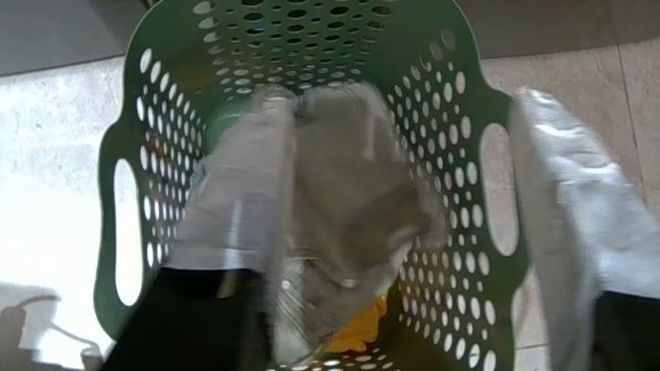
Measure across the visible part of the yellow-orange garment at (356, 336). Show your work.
Real span ~ 7.6 cm
Endpoints: (340, 352), (386, 308)
Span in the image = sqrt((386 - 340)**2 + (352 - 308)**2) = 64 px
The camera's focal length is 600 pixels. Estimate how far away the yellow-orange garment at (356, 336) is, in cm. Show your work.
Depth = focal length * real span / span in the image = 600 * 7.6 / 64 = 71.2 cm
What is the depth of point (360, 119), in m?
0.633
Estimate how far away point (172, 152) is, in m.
0.567
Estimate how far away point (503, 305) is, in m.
0.472
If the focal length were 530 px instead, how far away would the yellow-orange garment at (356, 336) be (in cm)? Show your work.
Depth = focal length * real span / span in the image = 530 * 7.6 / 64 = 62.9 cm
